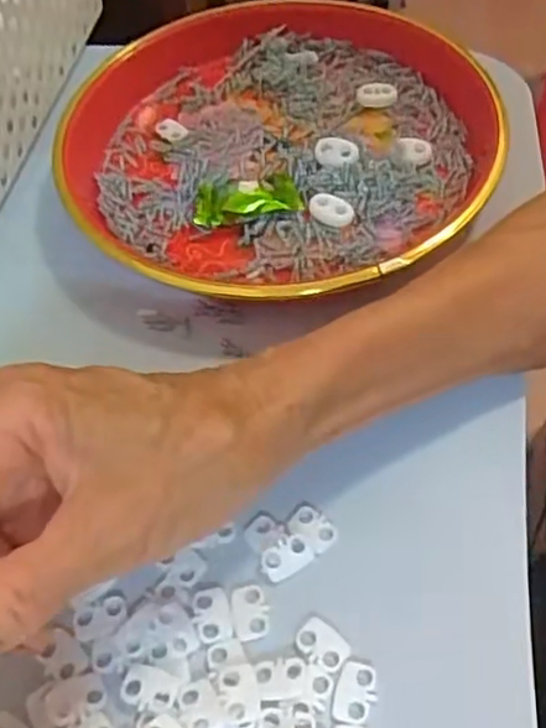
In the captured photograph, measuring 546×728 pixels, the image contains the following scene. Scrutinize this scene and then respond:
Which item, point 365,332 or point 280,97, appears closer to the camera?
point 365,332

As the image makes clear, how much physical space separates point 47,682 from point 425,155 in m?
0.288

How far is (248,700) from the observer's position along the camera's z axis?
0.248 m

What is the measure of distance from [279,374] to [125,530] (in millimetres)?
68

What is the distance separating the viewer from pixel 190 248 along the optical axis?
1.208 ft

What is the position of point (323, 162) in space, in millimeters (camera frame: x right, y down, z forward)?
(26, -102, 377)

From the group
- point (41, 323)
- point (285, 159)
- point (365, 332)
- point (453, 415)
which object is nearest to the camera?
point (365, 332)

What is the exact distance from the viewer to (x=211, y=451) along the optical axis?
219 millimetres

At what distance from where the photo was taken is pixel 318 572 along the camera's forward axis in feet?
0.895

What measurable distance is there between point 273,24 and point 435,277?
0.251 metres

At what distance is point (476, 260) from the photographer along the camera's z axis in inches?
11.07

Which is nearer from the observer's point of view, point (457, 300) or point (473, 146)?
point (457, 300)

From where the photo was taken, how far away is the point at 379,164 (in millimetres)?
374

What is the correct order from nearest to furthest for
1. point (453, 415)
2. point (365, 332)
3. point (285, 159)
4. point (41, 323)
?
point (365, 332), point (453, 415), point (41, 323), point (285, 159)

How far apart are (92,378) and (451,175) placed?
22.9cm

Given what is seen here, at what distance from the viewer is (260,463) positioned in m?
0.229

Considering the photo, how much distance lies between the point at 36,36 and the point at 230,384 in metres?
0.281

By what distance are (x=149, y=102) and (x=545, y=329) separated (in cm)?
26.7

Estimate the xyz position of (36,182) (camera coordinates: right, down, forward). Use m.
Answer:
(-0.127, -0.099, 0.418)

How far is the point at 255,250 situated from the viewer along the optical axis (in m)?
0.360

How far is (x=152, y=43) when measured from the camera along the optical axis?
1.408 feet

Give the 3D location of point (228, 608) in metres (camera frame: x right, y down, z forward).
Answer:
(-0.015, 0.084, 0.269)

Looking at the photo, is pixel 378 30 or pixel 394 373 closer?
pixel 394 373
